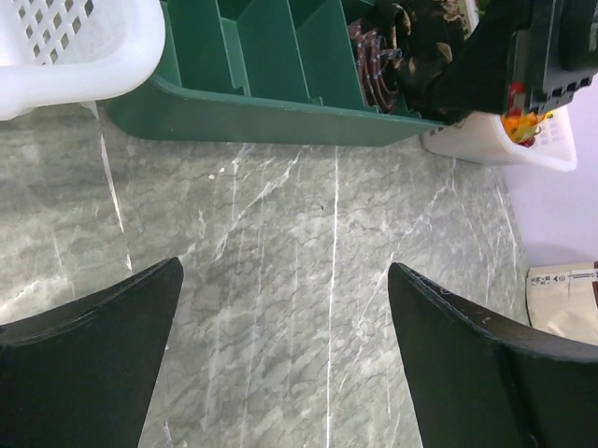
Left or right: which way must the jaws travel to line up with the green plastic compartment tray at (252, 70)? Left.
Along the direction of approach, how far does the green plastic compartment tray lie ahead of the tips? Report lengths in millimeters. About 204 millimetres.
